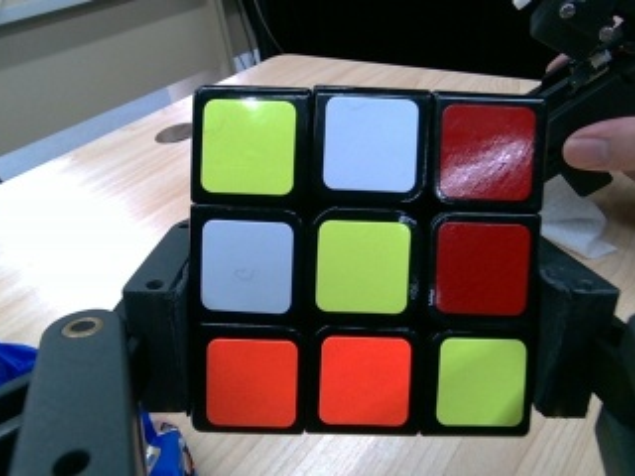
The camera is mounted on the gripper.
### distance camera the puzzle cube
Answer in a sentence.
Looking through the camera, the puzzle cube is about 7.5cm away.

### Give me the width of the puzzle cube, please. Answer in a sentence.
In reality, the puzzle cube is 6.0cm wide.

